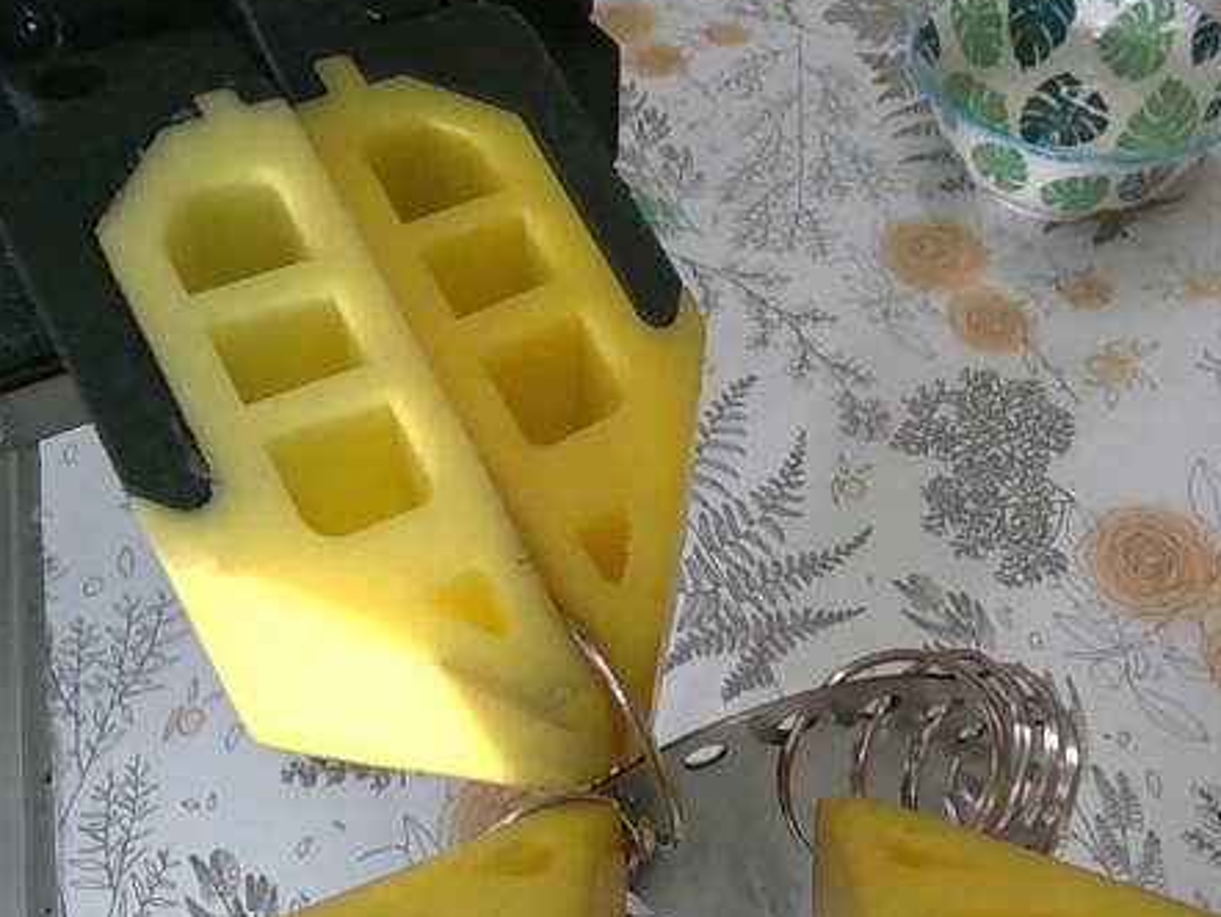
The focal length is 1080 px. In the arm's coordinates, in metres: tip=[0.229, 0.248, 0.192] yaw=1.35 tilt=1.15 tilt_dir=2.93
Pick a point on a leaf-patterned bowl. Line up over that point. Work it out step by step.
Leaf-patterned bowl: pixel (1081, 87)
Going straight down, the gripper lands: below the image
Error right in the image ≈ 0.151 m
Error up in the image ≈ 0.362 m
Image right, in the arm's axes = (cos(yaw), sin(yaw)) = (cos(1.35), sin(1.35)) = (0.219, 0.976)
Image up, in the arm's axes = (-sin(yaw), cos(yaw)) = (-0.976, 0.219)
Move = error right × image right + error up × image up = 0.151 × (0.219, 0.976) + 0.362 × (-0.976, 0.219) = (-0.320, 0.227) m
Goal = tip + move = (0.229, 0.248) + (-0.320, 0.227) = (-0.091, 0.475) m
Distance to move = √((-0.320)² + 0.227²) = 0.392 m
Already lined up (within 0.02 m)? 0.392 ≥ 0.02, so no
